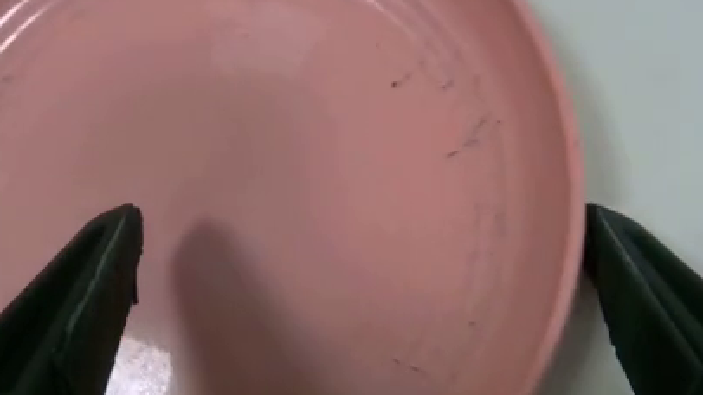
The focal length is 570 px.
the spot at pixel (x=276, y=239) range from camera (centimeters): 14.6
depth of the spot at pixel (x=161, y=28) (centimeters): 16.6
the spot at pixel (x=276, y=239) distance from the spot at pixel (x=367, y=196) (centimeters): 2.6
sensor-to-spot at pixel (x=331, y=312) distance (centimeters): 13.9
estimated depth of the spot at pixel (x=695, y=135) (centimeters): 16.1
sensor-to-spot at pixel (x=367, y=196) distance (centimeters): 14.5
